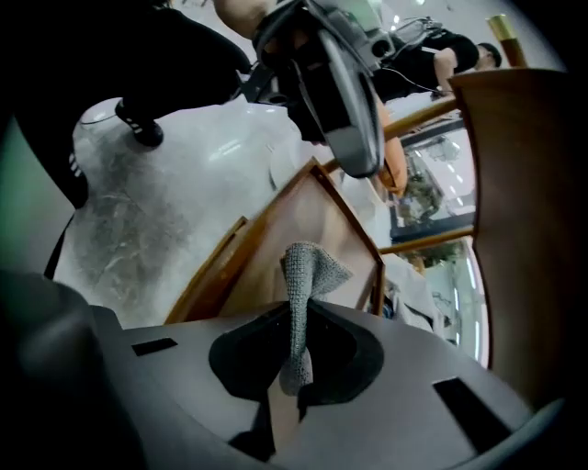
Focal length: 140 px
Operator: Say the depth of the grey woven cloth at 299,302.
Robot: Approximately 3.7 in.
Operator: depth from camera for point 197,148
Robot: Approximately 17.9 in.
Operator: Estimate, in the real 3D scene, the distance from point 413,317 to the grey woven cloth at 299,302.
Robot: Approximately 18.0 in.
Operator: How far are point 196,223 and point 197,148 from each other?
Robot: Approximately 13.3 in.
